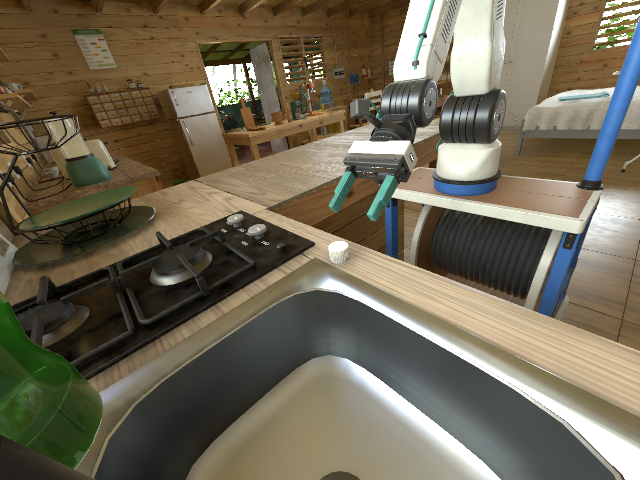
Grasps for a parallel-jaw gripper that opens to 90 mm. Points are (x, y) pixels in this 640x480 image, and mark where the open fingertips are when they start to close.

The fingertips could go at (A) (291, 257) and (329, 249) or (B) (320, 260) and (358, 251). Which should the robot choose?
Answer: B

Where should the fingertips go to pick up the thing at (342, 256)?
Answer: [[324, 257], [355, 254]]

